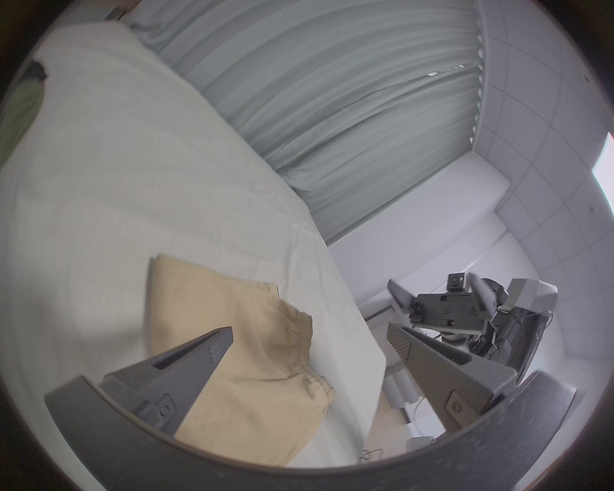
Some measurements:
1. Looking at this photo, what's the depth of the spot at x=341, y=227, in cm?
Approx. 202.4 cm.
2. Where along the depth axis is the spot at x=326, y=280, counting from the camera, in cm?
Approx. 70.6 cm.
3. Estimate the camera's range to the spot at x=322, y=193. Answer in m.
Approx. 1.528 m.
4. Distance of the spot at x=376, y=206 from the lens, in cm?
Approx. 191.1 cm.
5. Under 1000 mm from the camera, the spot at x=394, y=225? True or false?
False.
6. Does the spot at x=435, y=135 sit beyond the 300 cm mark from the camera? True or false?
False.
